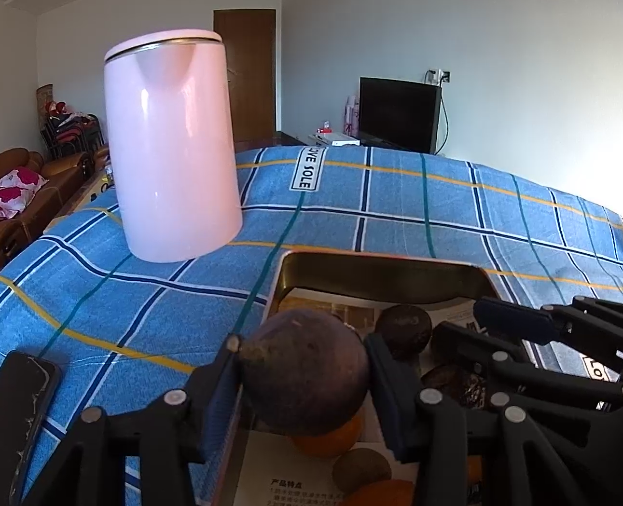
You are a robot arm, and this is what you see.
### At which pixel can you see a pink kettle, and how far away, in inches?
(173, 148), 8.7 inches

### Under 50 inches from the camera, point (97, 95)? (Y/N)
N

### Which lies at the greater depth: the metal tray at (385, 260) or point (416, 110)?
point (416, 110)

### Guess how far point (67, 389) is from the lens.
approximately 5.2 inches

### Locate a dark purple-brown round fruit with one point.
(308, 370)

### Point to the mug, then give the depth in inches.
mug not visible

